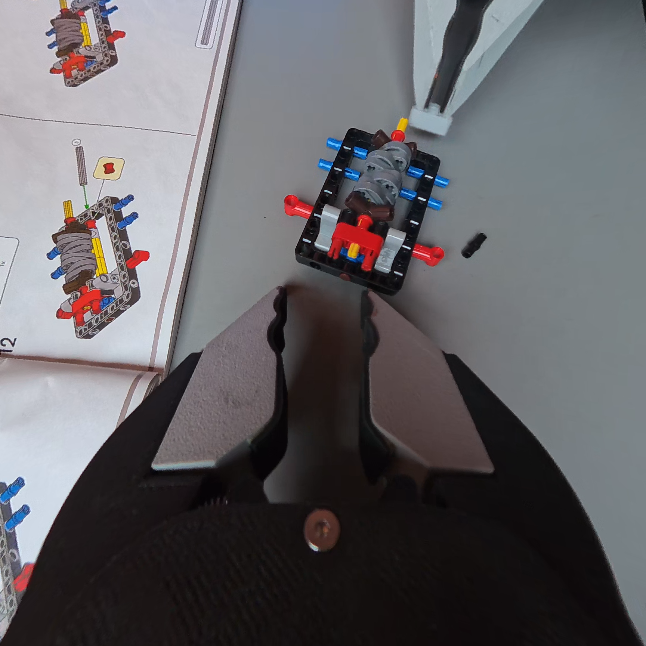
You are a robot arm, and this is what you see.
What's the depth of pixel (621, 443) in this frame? 146 millimetres
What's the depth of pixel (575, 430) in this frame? 146 millimetres
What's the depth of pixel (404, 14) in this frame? 205 millimetres
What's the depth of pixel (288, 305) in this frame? 153 millimetres
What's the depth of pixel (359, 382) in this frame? 146 millimetres
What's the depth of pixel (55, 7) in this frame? 184 millimetres
